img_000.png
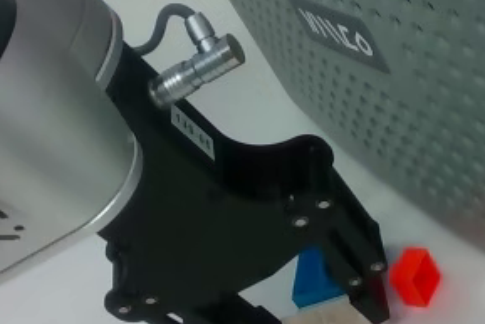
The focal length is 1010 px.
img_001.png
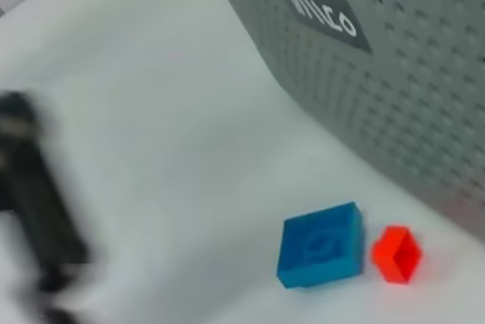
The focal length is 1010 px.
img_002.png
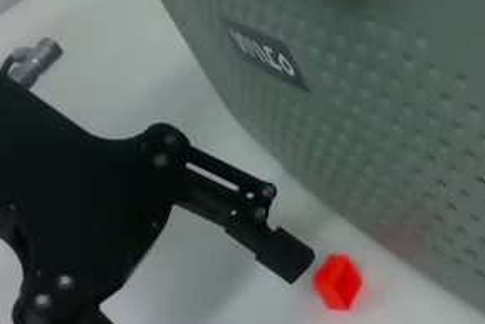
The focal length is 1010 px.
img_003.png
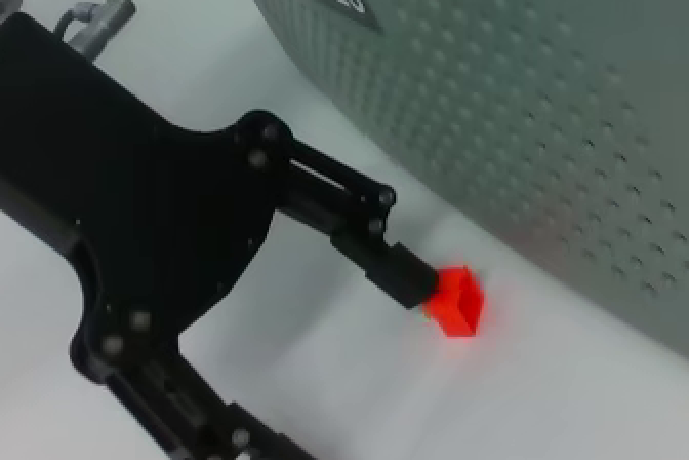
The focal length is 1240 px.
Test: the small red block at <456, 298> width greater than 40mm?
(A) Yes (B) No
B
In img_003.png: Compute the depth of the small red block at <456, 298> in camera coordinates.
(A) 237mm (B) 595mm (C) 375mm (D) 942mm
C
